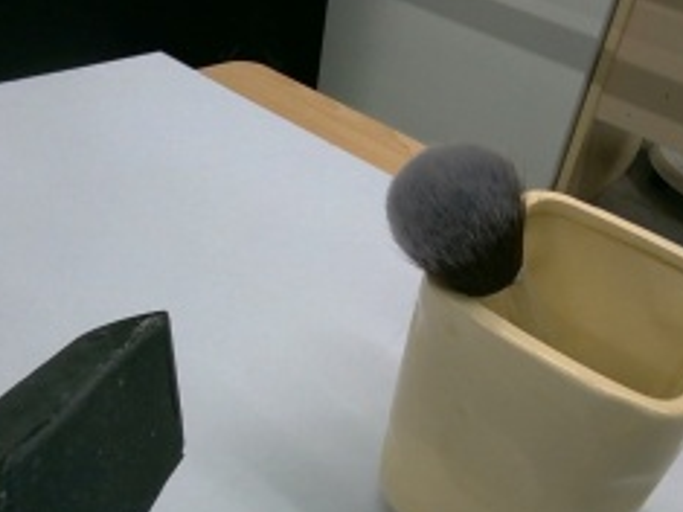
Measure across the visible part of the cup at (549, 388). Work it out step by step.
Physical span ≈ 7.9 cm
Edges: (419, 299), (666, 469)
Apparent span = sqrt((666 - 419)^2 + (469 - 299)^2) = 300 px
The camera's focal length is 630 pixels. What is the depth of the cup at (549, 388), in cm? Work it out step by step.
Distance from the camera = focal length * physical span / apparent span = 630 * 7.9 / 300 = 16.6 cm
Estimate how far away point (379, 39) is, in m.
1.636
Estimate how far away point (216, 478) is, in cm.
24.0
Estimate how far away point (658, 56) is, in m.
1.264
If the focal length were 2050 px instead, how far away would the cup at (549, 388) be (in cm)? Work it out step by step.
Distance from the camera = focal length * physical span / apparent span = 2050 * 7.9 / 300 = 54.0 cm
